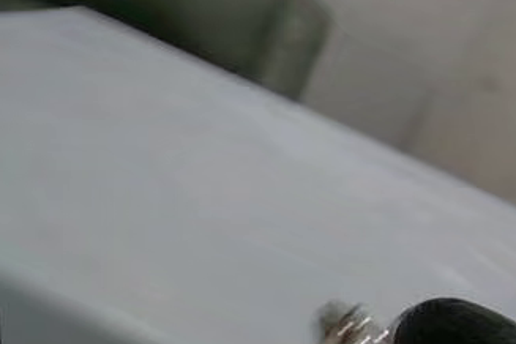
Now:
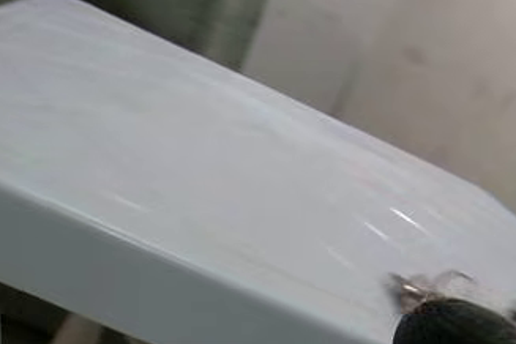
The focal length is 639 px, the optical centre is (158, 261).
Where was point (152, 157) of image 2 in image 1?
[72, 163]
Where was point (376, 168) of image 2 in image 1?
[401, 195]
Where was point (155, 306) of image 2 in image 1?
out of view
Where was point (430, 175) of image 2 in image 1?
[478, 208]
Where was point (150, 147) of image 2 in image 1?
[78, 154]
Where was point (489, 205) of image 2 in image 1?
out of view
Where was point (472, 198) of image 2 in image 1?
out of view
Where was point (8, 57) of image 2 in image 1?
out of view
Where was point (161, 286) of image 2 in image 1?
out of view
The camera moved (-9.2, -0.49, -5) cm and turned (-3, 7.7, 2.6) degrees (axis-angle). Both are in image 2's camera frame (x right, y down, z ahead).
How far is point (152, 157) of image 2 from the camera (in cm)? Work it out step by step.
In image 1: (72, 163)
Lens distortion: small
Without the rotation = (72, 163) rotated by (3, -7.7, -2.6) degrees = (-24, 131)
Shift in x = -24 - 152 = -176 px
Pixels from centre = -24 - 158 = -182 px
Depth = (focal length * move right - pixels from centre * move ahead) / shift = (639 * (-9.2) - (-182) * (-5)) / (-176) = (-5878.8 - 910) / (-176) = -6788.8 / (-176) = 38.6 cm
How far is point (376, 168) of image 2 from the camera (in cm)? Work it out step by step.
In image 1: (401, 195)
Lens distortion: small
Without the rotation = (401, 195) rotated by (3, -7.7, -2.6) degrees = (304, 156)
Shift in x = 304 - 376 = -72 px
Pixels from centre = 304 - 158 = 146 px
Depth = (focal length * move right - pixels from centre * move ahead) / shift = (639 * (-9.2) - 146 * (-5)) / (-72) = (-5878.8 - (-730)) / (-72) = -5148.8 / (-72) = 71.5 cm
